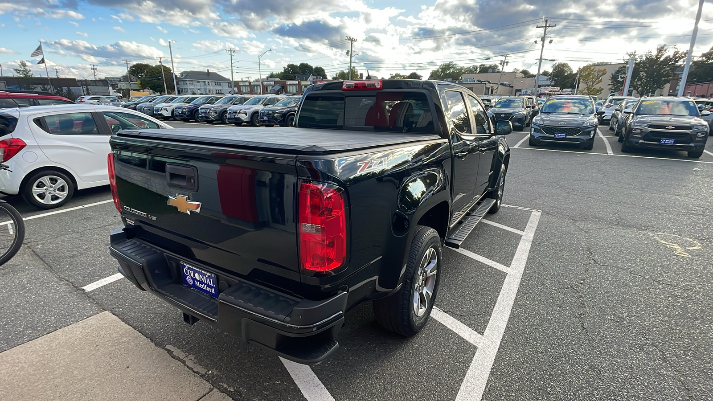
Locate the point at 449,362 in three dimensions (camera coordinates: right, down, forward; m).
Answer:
(0.66, 1.15, 2.45)

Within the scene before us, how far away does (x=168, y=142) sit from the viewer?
2145 mm

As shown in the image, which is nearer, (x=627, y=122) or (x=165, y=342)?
(x=165, y=342)

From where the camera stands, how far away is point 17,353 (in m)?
2.45

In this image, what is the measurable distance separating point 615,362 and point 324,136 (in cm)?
266

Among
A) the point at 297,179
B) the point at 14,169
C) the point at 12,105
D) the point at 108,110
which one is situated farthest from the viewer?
the point at 12,105

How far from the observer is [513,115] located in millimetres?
16531

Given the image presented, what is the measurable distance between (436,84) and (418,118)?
36 centimetres

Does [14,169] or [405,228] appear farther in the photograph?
[14,169]

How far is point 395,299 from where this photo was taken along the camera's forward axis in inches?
94.4

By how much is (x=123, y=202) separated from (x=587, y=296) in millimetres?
4088

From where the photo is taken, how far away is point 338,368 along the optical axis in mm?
2381

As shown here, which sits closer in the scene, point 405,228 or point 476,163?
point 405,228

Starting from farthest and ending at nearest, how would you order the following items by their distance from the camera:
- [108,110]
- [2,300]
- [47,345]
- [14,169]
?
[108,110] > [14,169] > [2,300] > [47,345]

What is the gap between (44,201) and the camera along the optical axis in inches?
213

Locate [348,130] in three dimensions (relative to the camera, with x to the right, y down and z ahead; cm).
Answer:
(-8, -73, 362)

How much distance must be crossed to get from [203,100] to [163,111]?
8.88 ft

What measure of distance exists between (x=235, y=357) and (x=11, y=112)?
18.6ft

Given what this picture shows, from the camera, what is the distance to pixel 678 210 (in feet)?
19.0

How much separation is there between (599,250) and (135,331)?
16.4 ft

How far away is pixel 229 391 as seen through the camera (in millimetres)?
2152

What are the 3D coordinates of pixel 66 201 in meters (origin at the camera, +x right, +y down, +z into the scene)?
(-4.72, 0.01, 5.64)

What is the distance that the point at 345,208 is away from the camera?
67.9 inches
